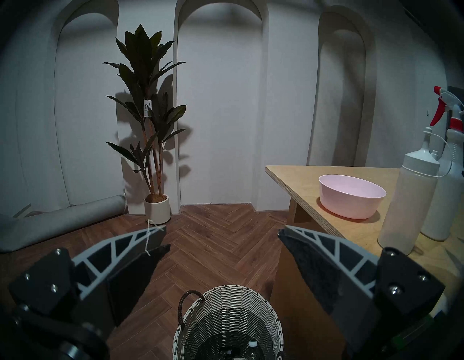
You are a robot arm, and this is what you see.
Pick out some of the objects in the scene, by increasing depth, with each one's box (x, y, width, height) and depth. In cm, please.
1. pink bowl: [319, 174, 67, 45], 25.2 cm
2. woven wicker basket: [173, 285, 111, 75], 61.5 cm
3. green potted plant: [103, 24, 83, 200], 104.9 cm

